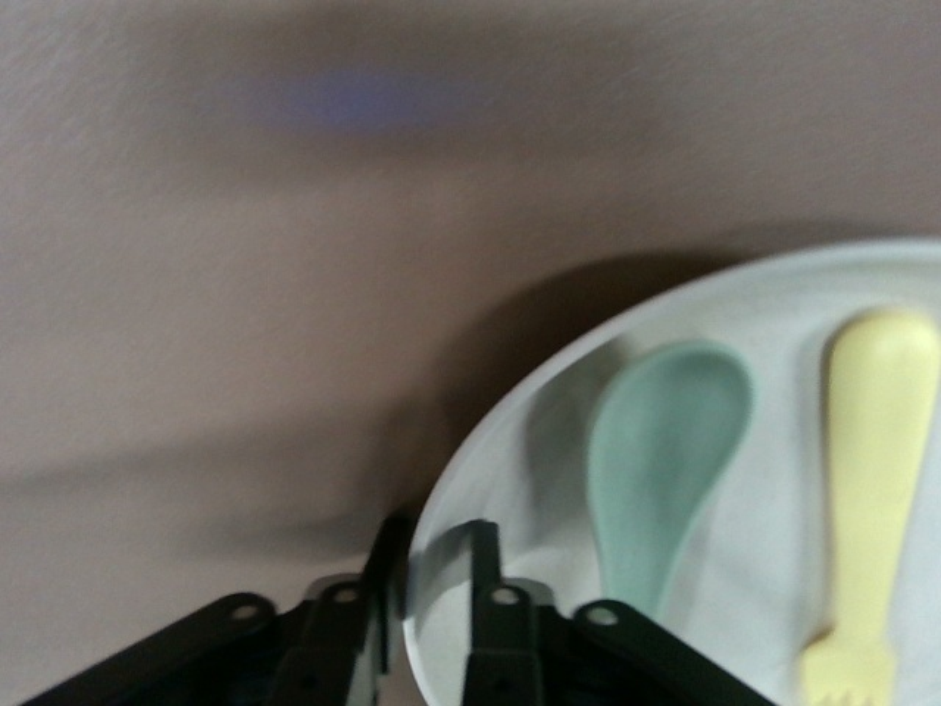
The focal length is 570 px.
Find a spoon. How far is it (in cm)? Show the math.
Location: (674, 412)
Edges: (599, 567), (707, 341)
Size in the image = sqrt((707 - 599)**2 + (567 - 341)**2) = 250 px
Physical size ~ 6.2 cm
Depth = focal length * physical size / size in the image = 570 * 6.2 / 250 = 14.1 cm
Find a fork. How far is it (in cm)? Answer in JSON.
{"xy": [887, 352], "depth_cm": 12.5}
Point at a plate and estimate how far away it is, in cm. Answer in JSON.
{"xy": [746, 599], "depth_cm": 16.1}
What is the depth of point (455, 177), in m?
0.117
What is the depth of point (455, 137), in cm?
11.4
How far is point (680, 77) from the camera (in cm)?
11.5
